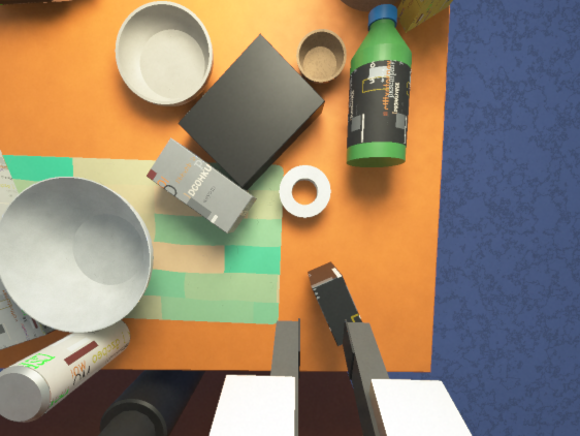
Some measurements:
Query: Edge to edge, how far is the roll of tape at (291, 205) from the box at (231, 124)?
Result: 1 inch
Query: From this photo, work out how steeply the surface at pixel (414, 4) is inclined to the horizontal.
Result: 90 degrees
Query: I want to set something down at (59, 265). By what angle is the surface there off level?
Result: 49 degrees
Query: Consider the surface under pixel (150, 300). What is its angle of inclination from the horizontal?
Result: 0 degrees
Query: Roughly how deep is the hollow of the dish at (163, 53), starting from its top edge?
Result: 1 inch
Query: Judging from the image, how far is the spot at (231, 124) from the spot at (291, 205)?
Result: 4 inches
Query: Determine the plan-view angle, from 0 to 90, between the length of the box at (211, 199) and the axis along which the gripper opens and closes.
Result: 35 degrees
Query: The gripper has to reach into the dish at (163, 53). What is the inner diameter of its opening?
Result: 4 inches
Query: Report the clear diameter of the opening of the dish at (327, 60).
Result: 2 inches
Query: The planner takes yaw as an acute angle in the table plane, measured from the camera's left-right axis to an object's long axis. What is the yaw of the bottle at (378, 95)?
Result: 89 degrees
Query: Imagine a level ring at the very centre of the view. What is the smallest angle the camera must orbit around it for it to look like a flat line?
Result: 89 degrees
